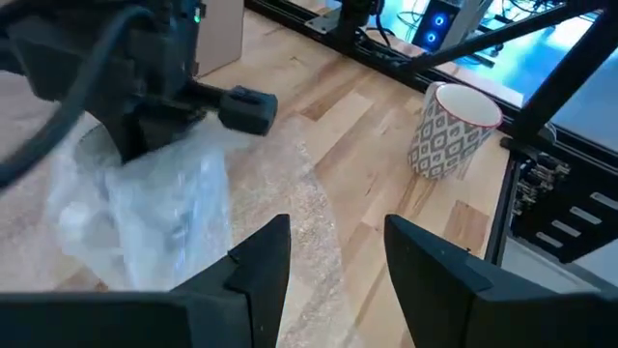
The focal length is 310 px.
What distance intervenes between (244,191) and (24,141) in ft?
0.817

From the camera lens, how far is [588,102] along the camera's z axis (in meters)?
2.476

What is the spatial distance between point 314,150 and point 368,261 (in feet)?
0.546

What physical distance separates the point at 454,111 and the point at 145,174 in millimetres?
323

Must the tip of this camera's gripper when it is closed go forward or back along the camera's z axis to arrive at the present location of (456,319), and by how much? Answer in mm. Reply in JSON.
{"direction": "back", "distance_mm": 46}

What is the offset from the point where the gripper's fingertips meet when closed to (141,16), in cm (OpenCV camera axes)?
(-9.9, -10.2, 5.2)

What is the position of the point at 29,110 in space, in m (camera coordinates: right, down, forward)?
(-0.340, -0.080, 0.372)

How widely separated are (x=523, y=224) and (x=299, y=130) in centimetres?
50.0

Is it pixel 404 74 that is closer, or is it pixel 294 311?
pixel 294 311

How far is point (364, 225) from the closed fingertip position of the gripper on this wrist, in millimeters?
259

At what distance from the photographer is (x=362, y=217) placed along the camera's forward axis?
0.368 metres

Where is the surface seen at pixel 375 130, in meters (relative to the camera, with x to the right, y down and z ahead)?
(0.097, -0.070, 0.477)

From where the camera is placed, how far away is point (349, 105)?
50.9 centimetres

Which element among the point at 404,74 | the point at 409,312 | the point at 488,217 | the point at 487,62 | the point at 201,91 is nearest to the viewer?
the point at 409,312

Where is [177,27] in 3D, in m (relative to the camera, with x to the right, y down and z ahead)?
(-0.081, -0.089, 0.186)

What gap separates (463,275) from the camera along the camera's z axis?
0.212ft

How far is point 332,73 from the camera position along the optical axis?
56.2cm

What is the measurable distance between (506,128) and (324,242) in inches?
15.99

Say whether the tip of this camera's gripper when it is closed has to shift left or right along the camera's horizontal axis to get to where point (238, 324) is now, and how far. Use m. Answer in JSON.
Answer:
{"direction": "left", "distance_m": 0.023}

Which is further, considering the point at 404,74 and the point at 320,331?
the point at 404,74

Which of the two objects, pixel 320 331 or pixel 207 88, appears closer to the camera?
pixel 207 88

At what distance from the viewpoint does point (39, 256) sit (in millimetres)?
272

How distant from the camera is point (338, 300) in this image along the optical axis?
0.982ft

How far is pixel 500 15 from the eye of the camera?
274.4 cm

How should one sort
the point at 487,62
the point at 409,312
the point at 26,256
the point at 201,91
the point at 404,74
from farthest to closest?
the point at 487,62 → the point at 404,74 → the point at 26,256 → the point at 201,91 → the point at 409,312

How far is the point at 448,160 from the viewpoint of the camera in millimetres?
393

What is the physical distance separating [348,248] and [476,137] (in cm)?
19.7
